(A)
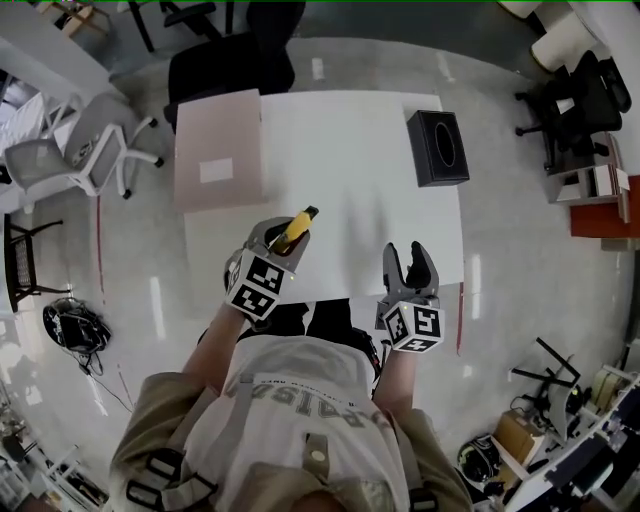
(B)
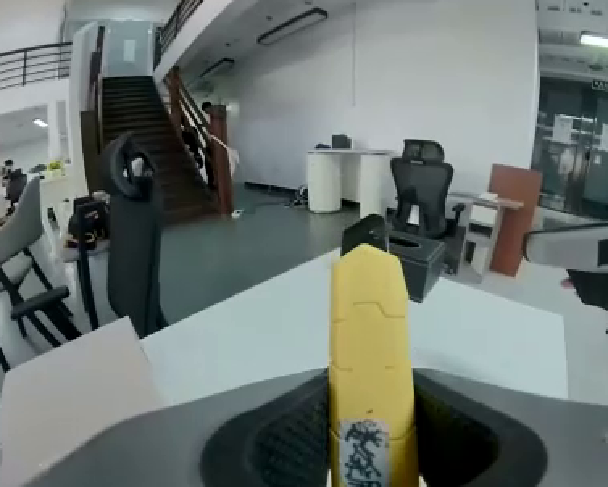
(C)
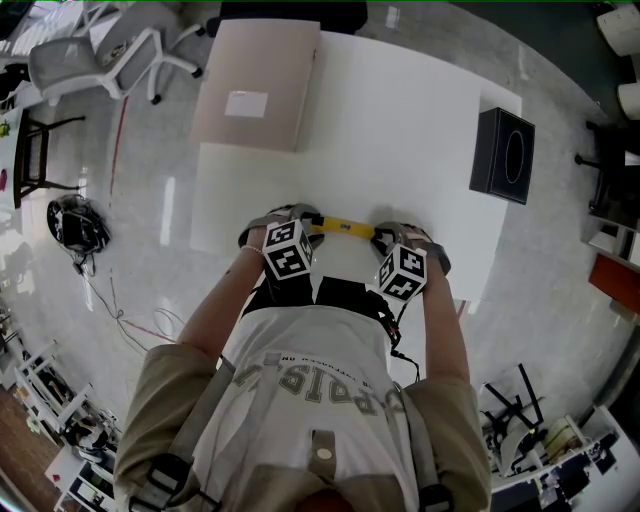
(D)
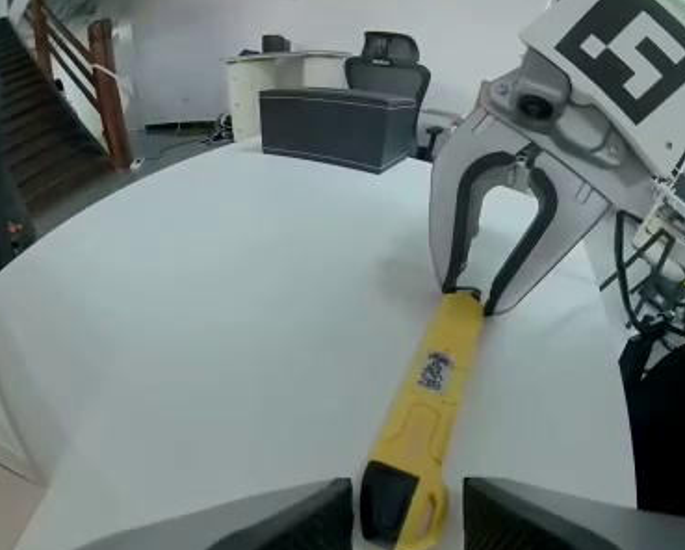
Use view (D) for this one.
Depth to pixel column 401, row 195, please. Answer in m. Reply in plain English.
Seen from the camera, pixel column 401, row 195 lies at a depth of 0.33 m.
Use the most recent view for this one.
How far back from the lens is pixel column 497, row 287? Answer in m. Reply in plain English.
Pixel column 497, row 287 appears at a camera distance of 0.16 m.
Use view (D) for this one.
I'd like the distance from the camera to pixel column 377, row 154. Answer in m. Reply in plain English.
From the lens, pixel column 377, row 154 is about 0.37 m away.
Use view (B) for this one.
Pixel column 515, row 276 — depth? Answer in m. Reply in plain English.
Pixel column 515, row 276 sits 1.65 m from the camera.
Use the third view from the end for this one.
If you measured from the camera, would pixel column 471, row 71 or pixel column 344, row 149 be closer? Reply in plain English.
Comparing how far pixel column 471, row 71 and pixel column 344, row 149 are from the camera, the nearer is pixel column 471, row 71.
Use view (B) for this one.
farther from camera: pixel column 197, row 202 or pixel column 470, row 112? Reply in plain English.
Seen from the camera, of pixel column 197, row 202 and pixel column 470, row 112 the further one is pixel column 197, row 202.
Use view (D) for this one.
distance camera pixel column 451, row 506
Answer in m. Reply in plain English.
The camera is separated from pixel column 451, row 506 by 0.08 m.
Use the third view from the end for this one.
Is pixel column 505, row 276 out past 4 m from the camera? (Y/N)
N
